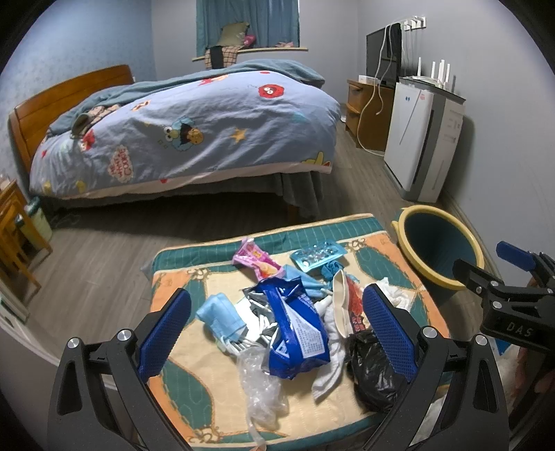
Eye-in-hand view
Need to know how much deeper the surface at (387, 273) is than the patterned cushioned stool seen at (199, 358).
The extra depth of the surface at (387, 273) over the patterned cushioned stool seen at (199, 358) is 105 mm.
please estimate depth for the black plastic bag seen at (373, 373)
The depth of the black plastic bag seen at (373, 373) is 208 mm.
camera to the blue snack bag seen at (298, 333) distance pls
The blue snack bag seen at (298, 333) lies at roughly 230 mm from the camera.
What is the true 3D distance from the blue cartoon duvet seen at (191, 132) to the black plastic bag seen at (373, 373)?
Measured point to point, the blue cartoon duvet seen at (191, 132) and the black plastic bag seen at (373, 373) are 742 mm apart.
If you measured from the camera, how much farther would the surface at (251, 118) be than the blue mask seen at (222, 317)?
With the blue mask seen at (222, 317) set to zero depth, the surface at (251, 118) sits at 265 mm.
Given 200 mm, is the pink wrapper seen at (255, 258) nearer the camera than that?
No.
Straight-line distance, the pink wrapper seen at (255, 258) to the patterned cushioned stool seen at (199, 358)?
A string stretched from the pink wrapper seen at (255, 258) to the patterned cushioned stool seen at (199, 358) would measure 206 mm.
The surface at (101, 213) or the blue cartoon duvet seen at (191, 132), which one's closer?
Of the two, the blue cartoon duvet seen at (191, 132) and the surface at (101, 213), the one nearest the camera is the blue cartoon duvet seen at (191, 132).
